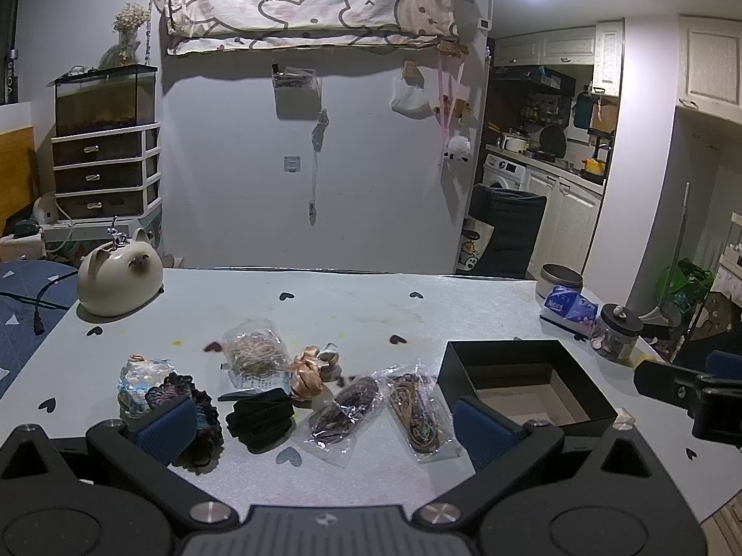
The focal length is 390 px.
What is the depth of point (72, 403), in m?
0.441
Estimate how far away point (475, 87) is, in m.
1.181
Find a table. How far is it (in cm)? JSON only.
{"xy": [352, 304], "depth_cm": 73.4}
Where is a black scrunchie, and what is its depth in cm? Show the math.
Position in the image: (261, 416)
Opposite edges: (253, 396), (270, 445)
Size in the image = √((270 − 253)² + (445 − 396)²) = 52 px
Physical size ≈ 6.1 cm
Distance = focal length × physical size ÷ size in the image = 390 × 6.1 ÷ 52 = 45.8 cm
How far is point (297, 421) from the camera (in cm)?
47.2
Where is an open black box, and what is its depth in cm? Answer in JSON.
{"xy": [517, 387], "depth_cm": 53.9}
